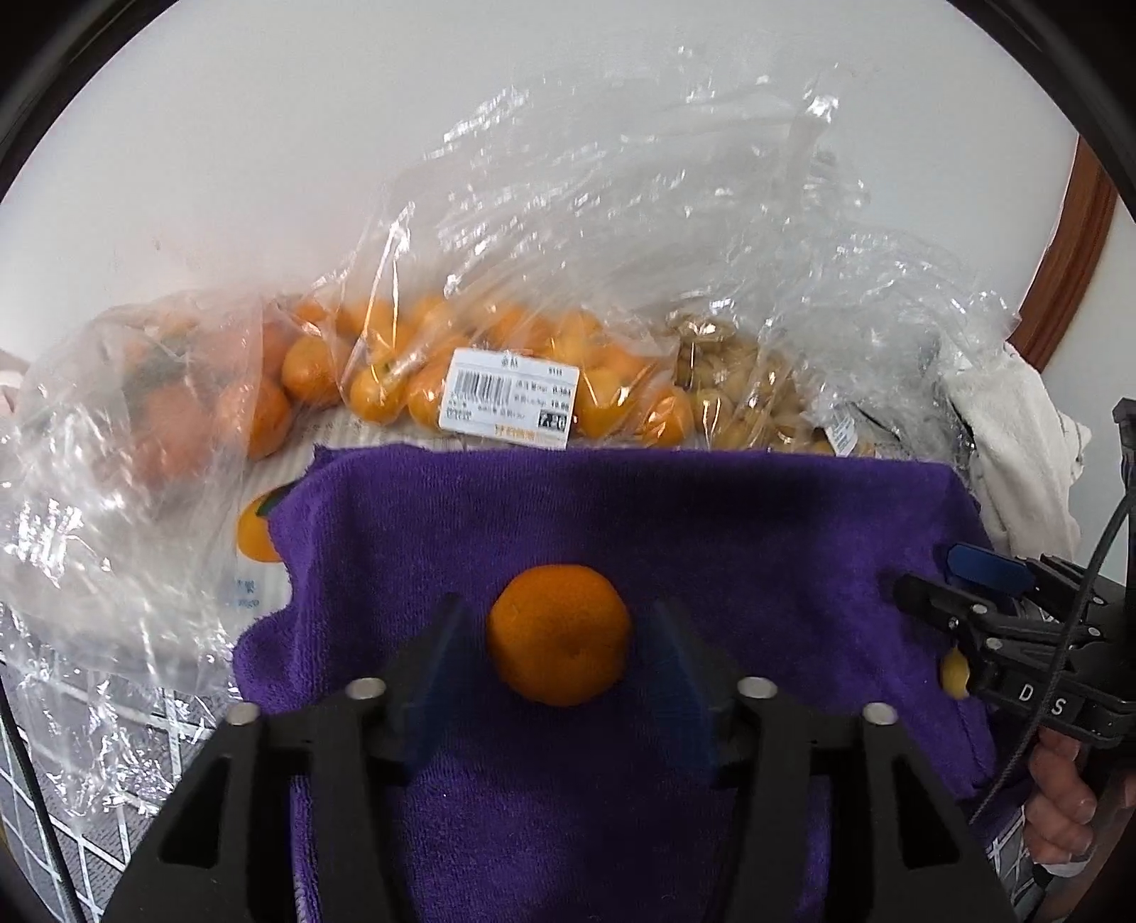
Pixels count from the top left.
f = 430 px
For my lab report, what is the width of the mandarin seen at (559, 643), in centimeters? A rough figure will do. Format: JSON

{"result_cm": 4}

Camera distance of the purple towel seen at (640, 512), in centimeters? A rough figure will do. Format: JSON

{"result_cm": 16}

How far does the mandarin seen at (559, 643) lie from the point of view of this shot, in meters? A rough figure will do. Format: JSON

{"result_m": 0.10}

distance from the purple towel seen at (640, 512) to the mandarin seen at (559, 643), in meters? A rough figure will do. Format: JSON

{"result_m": 0.07}

